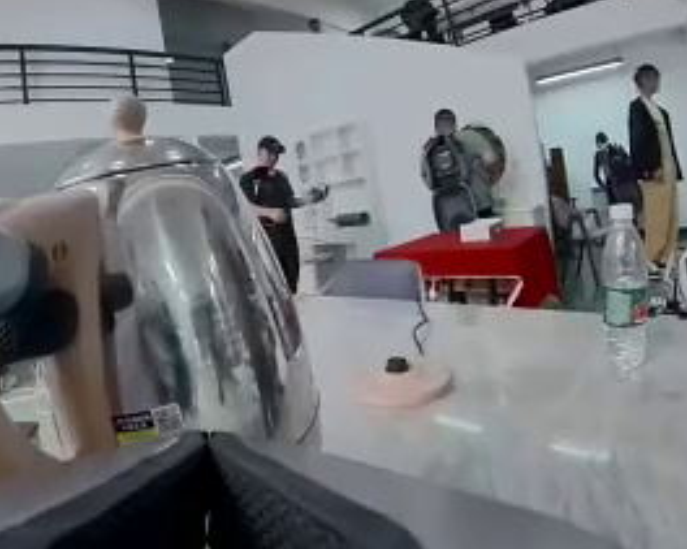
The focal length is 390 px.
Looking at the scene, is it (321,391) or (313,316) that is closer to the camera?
(321,391)

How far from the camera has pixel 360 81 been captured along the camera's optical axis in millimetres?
4050

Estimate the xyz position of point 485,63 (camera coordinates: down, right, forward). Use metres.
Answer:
(-1.876, 1.402, 3.464)

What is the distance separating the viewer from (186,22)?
16.383ft

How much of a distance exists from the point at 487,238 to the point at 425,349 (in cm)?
133.6

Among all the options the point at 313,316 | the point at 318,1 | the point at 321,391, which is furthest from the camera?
the point at 318,1

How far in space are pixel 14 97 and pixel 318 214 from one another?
12.757 feet

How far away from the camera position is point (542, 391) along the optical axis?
55.6 centimetres

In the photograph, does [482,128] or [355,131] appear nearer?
[482,128]

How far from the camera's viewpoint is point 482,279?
1906 millimetres

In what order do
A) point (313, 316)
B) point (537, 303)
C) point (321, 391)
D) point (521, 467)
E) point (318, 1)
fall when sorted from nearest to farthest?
point (521, 467)
point (321, 391)
point (313, 316)
point (537, 303)
point (318, 1)

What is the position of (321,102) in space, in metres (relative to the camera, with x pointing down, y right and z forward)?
(-1.954, -0.177, 4.314)

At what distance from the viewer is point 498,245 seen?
1.807 meters

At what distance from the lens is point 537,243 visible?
196.3 centimetres

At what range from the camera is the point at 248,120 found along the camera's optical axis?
494.1cm

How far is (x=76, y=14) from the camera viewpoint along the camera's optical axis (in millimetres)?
3601

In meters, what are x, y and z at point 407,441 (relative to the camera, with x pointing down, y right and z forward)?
(0.200, 0.084, 0.483)

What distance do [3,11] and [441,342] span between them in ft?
18.476

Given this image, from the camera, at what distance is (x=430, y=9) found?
495.3cm

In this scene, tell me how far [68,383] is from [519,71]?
4086 millimetres

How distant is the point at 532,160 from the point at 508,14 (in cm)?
263.0

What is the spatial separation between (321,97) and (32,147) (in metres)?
3.462

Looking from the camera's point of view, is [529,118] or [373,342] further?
[529,118]
